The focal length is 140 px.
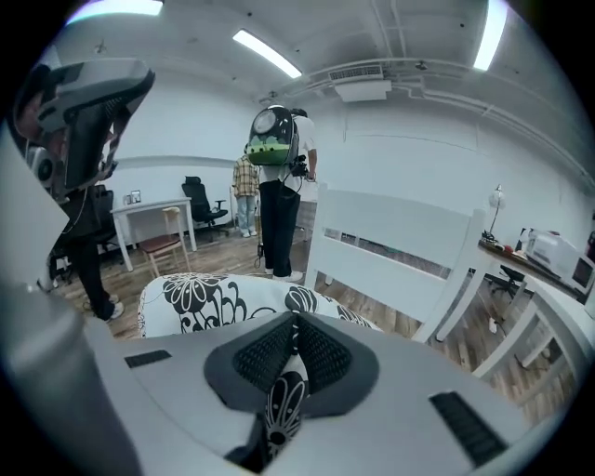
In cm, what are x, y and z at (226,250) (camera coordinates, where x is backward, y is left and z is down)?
(-181.2, 98.6, 12.6)

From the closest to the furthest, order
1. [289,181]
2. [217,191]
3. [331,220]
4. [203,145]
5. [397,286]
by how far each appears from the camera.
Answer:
[397,286]
[331,220]
[289,181]
[203,145]
[217,191]

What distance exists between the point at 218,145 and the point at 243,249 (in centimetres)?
211.3

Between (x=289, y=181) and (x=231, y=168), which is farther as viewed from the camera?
(x=231, y=168)

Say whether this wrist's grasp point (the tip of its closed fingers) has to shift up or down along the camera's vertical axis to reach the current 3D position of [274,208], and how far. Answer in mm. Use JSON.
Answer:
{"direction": "up", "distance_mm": 322}

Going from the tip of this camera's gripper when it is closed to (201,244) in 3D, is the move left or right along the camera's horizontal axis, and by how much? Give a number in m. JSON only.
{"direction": "left", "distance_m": 1.482}

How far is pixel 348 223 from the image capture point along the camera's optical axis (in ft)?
1.025

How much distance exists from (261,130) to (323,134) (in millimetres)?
2732

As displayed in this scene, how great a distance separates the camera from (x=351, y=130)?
2.336 metres

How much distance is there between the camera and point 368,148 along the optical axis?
2.289 metres

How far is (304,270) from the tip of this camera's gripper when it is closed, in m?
1.481

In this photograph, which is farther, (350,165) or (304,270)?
(350,165)

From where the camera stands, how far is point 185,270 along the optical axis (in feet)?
4.164

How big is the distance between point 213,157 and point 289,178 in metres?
2.268

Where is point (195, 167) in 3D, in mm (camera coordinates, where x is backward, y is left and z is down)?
(-2027, 1840, -1332)

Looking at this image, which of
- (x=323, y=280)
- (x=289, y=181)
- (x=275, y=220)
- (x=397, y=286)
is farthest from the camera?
(x=323, y=280)

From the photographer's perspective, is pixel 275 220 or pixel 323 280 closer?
pixel 275 220

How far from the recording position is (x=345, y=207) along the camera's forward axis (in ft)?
1.015

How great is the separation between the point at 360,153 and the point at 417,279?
9.981 feet

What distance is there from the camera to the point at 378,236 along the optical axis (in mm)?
269

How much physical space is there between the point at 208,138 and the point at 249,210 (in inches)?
62.91

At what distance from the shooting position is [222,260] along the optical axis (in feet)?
5.133

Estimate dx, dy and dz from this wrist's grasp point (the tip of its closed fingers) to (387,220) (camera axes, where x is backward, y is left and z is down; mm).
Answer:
(-146, -187, -95)

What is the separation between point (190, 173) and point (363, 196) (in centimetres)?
289.1

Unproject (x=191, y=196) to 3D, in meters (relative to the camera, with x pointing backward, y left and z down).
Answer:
(-1.943, 1.774, -0.748)

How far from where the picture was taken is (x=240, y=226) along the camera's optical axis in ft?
7.799

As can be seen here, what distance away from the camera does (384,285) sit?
27.4 centimetres
